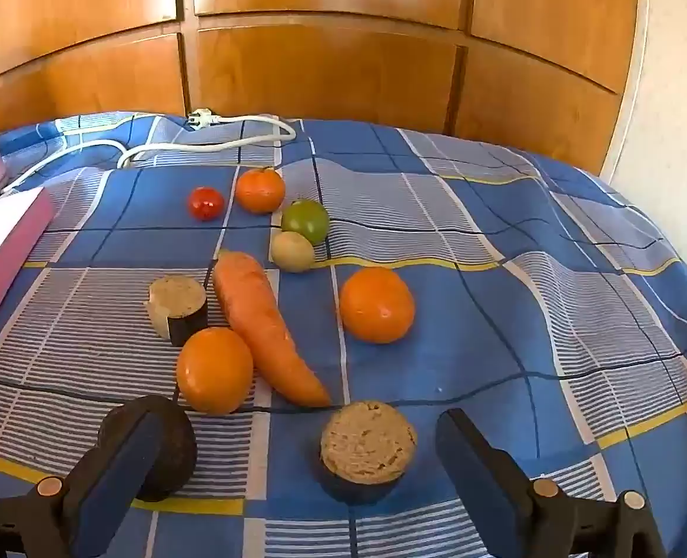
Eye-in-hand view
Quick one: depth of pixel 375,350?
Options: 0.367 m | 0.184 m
0.184 m
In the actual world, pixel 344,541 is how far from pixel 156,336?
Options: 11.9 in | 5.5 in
5.5 in
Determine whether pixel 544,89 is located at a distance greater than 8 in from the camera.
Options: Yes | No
Yes
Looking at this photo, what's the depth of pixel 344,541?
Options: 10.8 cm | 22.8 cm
10.8 cm
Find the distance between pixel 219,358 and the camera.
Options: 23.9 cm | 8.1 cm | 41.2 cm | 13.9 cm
13.9 cm
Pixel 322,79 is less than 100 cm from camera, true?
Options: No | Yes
Yes
